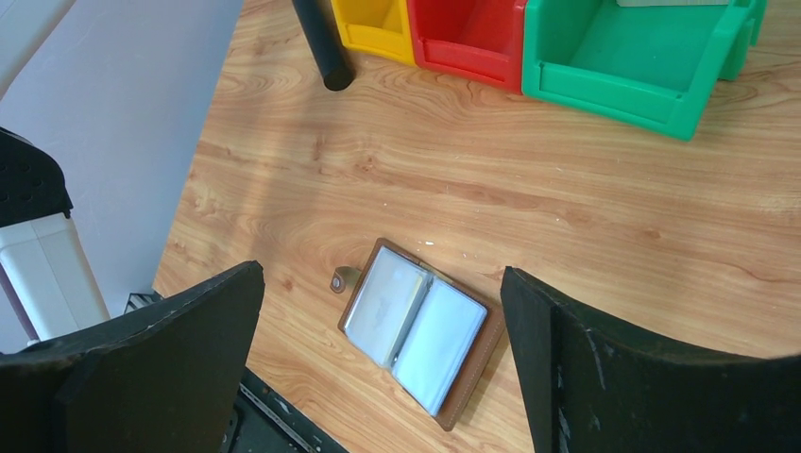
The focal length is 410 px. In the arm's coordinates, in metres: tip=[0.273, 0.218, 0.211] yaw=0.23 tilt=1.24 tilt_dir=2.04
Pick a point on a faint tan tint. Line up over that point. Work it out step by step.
Faint tan tint: at (499, 179)
Spot straight below the gripper: (545, 308)
Offset right in the picture: about -0.027 m
Offset up in the picture: about 0.109 m
Picture right, in the arm's axes = (cos(yaw), sin(yaw)) = (cos(0.23), sin(0.23)) = (0.974, 0.228)
Picture up, in the arm's axes = (-sin(yaw), cos(yaw)) = (-0.228, 0.974)
Move = offset right * picture right + offset up * picture up = -0.027 * (0.974, 0.228) + 0.109 * (-0.228, 0.974) = (-0.051, 0.100) m
Target = tip + move = (0.273, 0.218) + (-0.051, 0.100) = (0.222, 0.318) m
Distance to move = sqrt((-0.051)^2 + 0.100^2) = 0.112 m
Already lined up (within 0.02 m)? 0.112 >= 0.02, so no
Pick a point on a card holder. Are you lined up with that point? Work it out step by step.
Card holder: at (490, 330)
Spot straight below the gripper: (545, 308)
Offset right in the picture: about -0.038 m
Offset up in the picture: about -0.016 m
Picture right, in the arm's axes = (cos(yaw), sin(yaw)) = (cos(0.23), sin(0.23)) = (0.974, 0.228)
Picture up, in the arm's axes = (-sin(yaw), cos(yaw)) = (-0.228, 0.974)
Move = offset right * picture right + offset up * picture up = -0.038 * (0.974, 0.228) + (-0.016) * (-0.228, 0.974) = (-0.033, -0.024) m
Target = tip + move = (0.273, 0.218) + (-0.033, -0.024) = (0.240, 0.194) m
Distance to move = sqrt((-0.033)^2 + (-0.024)^2) = 0.041 m
Lined up (within 0.02 m)? 0.041 >= 0.02, so no
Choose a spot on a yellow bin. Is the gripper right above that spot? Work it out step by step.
Yellow bin: at (371, 19)
Spot straight below the gripper: (545, 308)
Offset right in the picture: about -0.149 m
Offset up in the picture: about 0.328 m
Picture right, in the arm's axes = (cos(yaw), sin(yaw)) = (cos(0.23), sin(0.23)) = (0.974, 0.228)
Picture up, in the arm's axes = (-sin(yaw), cos(yaw)) = (-0.228, 0.974)
Move = offset right * picture right + offset up * picture up = -0.149 * (0.974, 0.228) + 0.328 * (-0.228, 0.974) = (-0.220, 0.285) m
Target = tip + move = (0.273, 0.218) + (-0.220, 0.285) = (0.053, 0.503) m
Distance to move = sqrt((-0.220)^2 + 0.285^2) = 0.360 m
Lined up (within 0.02 m)? 0.360 >= 0.02, so no
